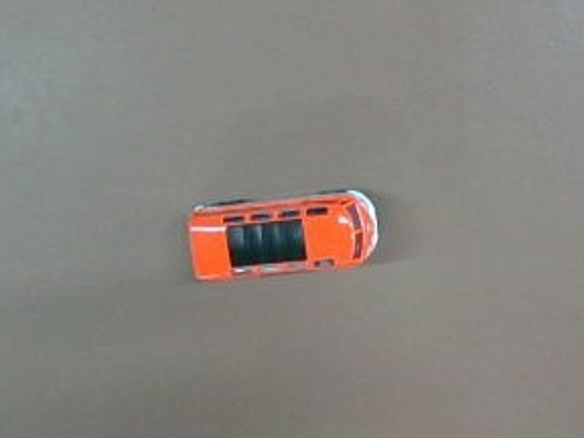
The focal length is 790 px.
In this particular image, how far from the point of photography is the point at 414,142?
1.768 ft

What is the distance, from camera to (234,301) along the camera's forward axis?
576 mm

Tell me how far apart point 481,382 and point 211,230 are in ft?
0.722

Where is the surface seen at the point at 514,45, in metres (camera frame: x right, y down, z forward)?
(0.150, -0.118, 0.518)

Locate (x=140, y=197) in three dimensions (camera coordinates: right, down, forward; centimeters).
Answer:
(-10.4, -1.5, 57.5)

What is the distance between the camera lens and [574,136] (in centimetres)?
52.0

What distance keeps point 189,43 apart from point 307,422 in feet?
0.926

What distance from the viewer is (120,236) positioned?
0.582 metres

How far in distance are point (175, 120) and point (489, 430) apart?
31.6cm

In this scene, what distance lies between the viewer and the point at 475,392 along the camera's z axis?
0.557 meters

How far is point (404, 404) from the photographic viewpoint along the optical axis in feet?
1.858

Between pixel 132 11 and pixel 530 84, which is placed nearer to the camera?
pixel 530 84

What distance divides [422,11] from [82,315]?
12.78 inches

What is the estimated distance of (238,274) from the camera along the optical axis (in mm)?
526

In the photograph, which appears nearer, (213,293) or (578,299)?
(578,299)

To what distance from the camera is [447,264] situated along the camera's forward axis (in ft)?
1.794

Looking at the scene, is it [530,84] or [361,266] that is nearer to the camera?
[530,84]

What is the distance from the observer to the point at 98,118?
0.572m

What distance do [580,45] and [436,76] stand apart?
0.100 meters

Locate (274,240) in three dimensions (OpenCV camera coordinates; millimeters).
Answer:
(-10, 14, 514)

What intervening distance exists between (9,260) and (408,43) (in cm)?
32.3
